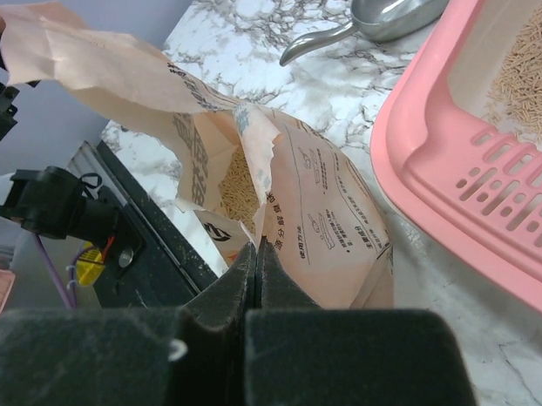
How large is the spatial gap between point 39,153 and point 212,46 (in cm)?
43.0

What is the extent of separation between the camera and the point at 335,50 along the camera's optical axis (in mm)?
421

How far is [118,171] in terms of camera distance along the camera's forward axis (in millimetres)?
616

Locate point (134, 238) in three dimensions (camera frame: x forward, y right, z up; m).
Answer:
(0.499, -0.199, -0.051)

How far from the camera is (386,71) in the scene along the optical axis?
1.205ft

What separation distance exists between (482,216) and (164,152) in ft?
1.57

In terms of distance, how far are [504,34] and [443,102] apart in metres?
0.14

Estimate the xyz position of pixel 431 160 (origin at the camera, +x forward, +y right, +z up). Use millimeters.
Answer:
(195, 93, 24)

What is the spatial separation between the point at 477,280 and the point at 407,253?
55 millimetres

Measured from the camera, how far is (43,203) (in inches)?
17.11

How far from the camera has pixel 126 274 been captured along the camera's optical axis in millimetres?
484

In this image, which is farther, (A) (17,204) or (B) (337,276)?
(A) (17,204)

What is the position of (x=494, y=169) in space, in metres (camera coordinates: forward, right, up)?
(0.182, 0.121, 0.018)

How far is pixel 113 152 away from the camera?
653 millimetres

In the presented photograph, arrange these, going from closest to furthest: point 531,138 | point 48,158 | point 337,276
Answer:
point 337,276
point 531,138
point 48,158

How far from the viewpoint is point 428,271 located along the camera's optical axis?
10.72 inches

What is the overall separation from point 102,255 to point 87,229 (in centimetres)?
5.2

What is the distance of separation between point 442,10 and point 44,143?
2.422ft

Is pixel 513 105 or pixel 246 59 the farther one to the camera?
pixel 246 59

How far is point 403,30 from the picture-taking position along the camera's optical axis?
0.36m

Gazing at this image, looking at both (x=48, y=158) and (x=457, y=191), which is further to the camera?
(x=48, y=158)

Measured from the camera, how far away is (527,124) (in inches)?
10.44

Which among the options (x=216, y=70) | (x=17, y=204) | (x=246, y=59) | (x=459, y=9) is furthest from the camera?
(x=216, y=70)
